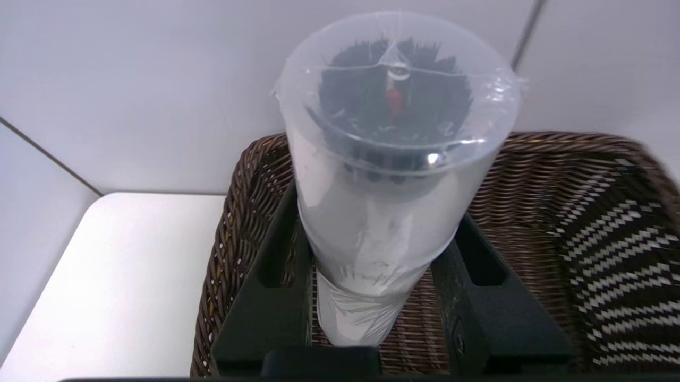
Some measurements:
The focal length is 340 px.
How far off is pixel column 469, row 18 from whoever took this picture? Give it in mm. Pixel column 469, row 18 sits about 178 millimeters away.
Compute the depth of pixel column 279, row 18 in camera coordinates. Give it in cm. It's about 19.2 centimeters away.
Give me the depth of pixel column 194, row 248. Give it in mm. I'd estimate 350 millimeters.
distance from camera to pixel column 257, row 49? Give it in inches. 8.3 inches.
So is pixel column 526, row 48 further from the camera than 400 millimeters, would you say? no
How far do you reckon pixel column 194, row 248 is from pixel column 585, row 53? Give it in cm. Best guess: 35.4 centimeters.
